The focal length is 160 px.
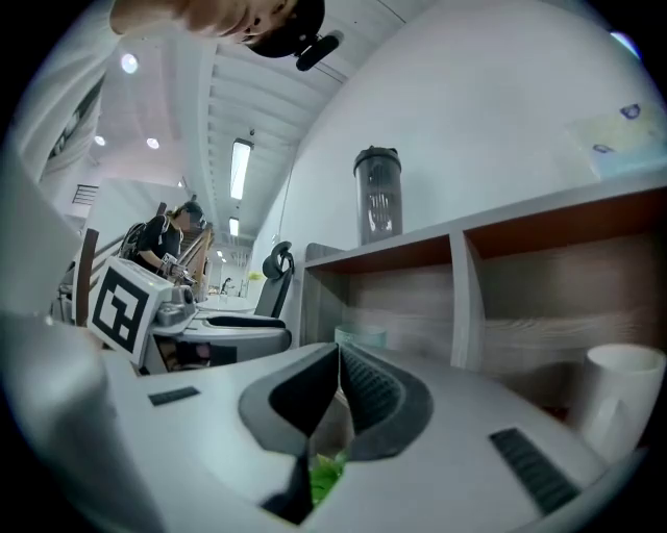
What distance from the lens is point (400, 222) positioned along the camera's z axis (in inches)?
9.30

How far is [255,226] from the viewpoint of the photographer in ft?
12.363

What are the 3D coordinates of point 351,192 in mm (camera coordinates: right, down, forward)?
(48, -240, 491)

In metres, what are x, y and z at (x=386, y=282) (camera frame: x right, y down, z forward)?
(0.103, 0.038, 0.322)

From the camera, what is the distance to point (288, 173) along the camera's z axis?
162.4 cm

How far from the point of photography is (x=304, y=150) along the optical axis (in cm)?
121.8

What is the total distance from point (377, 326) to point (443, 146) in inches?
15.96

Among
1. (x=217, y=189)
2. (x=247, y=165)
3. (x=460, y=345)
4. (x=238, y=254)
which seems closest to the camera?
(x=460, y=345)

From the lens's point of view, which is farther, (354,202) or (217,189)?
(217,189)

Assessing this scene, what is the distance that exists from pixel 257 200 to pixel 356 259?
3.225m

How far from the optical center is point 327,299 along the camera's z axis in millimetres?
377

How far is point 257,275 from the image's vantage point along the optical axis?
1.489m

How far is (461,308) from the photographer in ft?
0.326

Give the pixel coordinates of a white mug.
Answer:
[621,391]

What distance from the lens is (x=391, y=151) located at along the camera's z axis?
0.235m

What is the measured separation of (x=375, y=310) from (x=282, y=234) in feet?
3.475

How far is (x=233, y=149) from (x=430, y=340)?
6.660 feet

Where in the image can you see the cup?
(359,338)

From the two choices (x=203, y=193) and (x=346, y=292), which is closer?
(x=346, y=292)
